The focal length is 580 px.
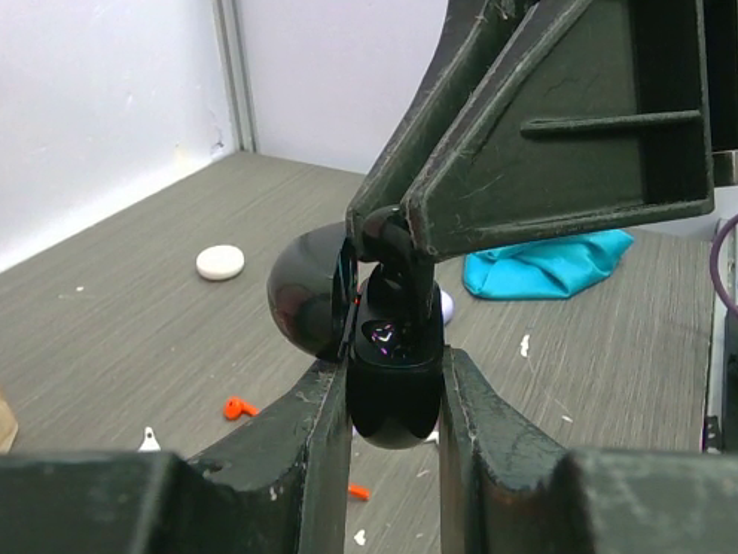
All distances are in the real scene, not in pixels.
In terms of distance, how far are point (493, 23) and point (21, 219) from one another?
0.70 metres

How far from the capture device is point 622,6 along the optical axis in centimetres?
13.4

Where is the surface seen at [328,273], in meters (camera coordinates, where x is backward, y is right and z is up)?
(-0.120, -0.008, 0.001)

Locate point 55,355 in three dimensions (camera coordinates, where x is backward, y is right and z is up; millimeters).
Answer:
(-530, -279, -70)

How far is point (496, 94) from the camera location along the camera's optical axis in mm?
117

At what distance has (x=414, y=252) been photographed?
0.12m

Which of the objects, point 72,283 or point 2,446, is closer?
point 2,446

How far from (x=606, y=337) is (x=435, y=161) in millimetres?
465

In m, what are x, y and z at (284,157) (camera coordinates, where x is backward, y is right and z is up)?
(-0.983, -0.138, 0.199)

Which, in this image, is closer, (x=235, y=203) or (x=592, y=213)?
(x=592, y=213)

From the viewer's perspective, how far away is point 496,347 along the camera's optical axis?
517mm

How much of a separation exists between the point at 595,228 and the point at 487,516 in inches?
3.37

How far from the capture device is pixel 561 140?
0.12 m

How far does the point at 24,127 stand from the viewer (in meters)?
0.68

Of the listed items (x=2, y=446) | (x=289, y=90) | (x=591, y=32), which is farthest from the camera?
(x=289, y=90)

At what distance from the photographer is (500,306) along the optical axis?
22.47 inches

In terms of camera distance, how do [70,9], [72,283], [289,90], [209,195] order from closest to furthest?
[72,283] < [70,9] < [209,195] < [289,90]

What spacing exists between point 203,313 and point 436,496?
303 millimetres

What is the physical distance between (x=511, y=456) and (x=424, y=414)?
1.81 inches

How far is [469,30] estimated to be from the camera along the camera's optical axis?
14.8 centimetres

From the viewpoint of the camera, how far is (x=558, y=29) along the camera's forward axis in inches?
4.79

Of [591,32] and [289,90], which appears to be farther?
[289,90]

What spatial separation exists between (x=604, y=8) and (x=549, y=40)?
2.2 cm
